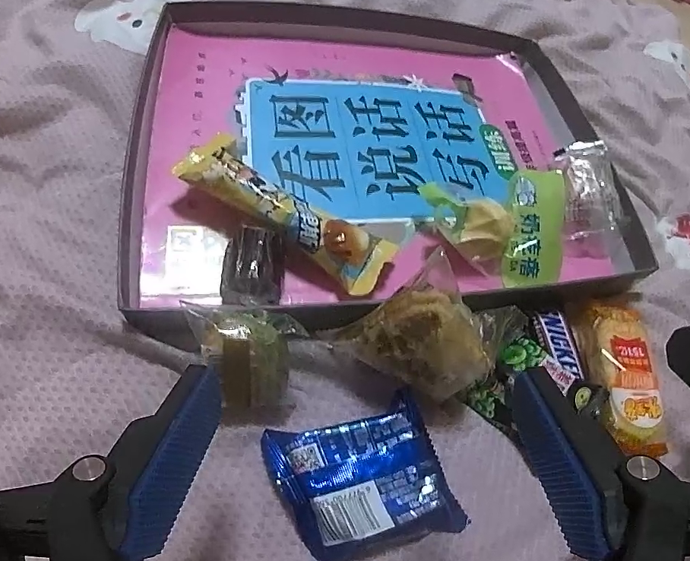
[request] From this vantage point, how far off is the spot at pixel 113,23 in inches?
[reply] Approximately 11.0 inches
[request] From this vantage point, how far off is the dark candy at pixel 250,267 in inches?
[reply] Approximately 7.9 inches
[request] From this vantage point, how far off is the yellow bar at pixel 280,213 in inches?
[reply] Approximately 8.3 inches
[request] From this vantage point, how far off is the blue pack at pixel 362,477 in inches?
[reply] Approximately 7.0 inches
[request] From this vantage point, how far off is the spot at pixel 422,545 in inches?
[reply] Approximately 7.2 inches
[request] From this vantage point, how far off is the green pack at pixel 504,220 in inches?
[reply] Approximately 9.3 inches
